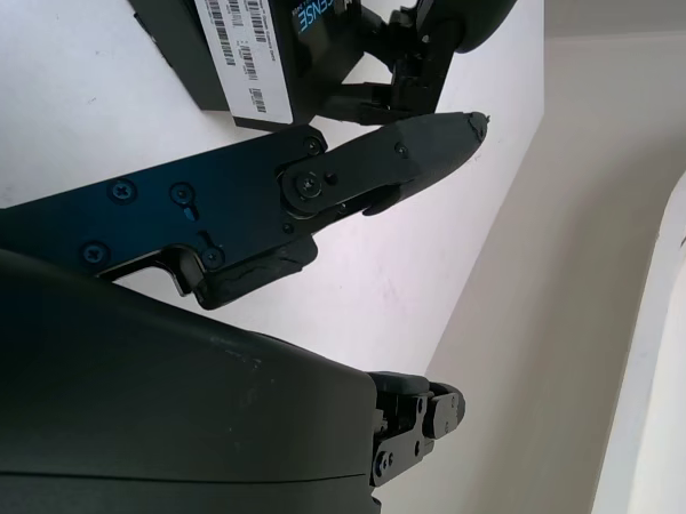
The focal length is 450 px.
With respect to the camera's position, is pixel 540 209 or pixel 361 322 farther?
pixel 540 209

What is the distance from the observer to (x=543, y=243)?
101.2 centimetres

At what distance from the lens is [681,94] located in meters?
1.031

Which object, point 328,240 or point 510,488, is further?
point 510,488

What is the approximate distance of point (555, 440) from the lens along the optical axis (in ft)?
2.774

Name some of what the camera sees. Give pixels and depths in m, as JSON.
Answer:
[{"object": "white barcode label", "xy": [242, 45], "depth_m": 0.205}]

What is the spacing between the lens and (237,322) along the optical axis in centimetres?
34.0

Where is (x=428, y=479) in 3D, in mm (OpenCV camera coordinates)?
(165, 430, 859)

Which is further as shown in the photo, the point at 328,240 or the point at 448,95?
the point at 448,95

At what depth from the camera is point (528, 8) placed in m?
0.742

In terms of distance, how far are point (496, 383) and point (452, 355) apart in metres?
0.103

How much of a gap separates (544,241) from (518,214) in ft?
0.292

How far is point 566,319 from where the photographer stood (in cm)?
93.4

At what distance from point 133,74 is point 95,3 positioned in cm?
3.3

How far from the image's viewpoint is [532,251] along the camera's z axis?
1.011 metres

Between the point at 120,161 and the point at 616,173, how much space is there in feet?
3.570

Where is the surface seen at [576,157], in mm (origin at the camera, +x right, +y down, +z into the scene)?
(557, -238, 1063)

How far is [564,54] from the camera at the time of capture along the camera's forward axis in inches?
46.17
